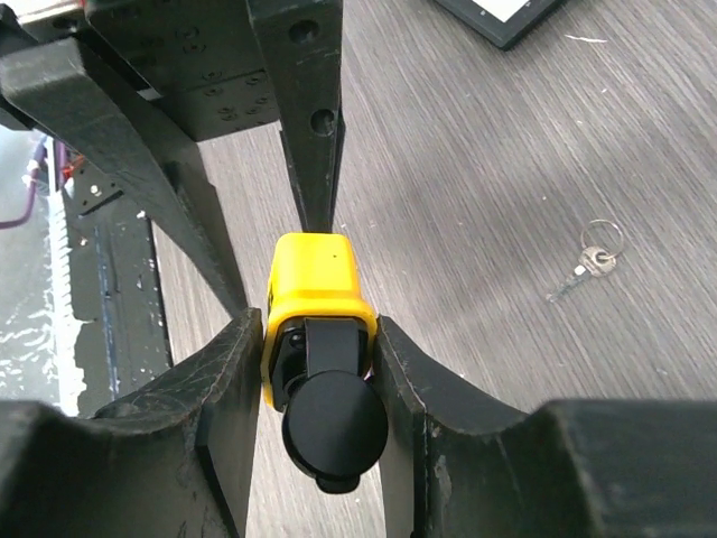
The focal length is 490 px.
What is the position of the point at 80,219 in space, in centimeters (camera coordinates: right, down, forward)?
(-28.6, -5.1, 47.8)

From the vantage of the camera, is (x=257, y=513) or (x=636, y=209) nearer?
(x=636, y=209)

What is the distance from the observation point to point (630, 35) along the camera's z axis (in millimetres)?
319

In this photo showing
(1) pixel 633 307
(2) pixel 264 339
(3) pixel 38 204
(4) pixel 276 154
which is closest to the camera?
(2) pixel 264 339

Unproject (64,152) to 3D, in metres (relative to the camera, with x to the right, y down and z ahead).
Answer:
(-0.324, -0.128, 0.511)

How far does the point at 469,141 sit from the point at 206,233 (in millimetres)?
230

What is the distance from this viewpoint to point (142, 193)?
15.0 cm

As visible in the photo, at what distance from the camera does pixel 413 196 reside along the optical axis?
34.6cm

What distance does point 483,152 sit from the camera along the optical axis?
33.5 centimetres

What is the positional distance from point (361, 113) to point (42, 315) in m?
0.369

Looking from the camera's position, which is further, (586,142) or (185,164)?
(586,142)

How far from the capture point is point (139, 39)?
0.405 feet

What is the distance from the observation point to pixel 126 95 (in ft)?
0.420

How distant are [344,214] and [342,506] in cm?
20.0

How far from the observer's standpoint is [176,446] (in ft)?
0.192

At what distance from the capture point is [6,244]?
51.7 centimetres

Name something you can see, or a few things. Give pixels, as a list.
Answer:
- ring (590, 263)

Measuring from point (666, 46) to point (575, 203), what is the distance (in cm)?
11.3
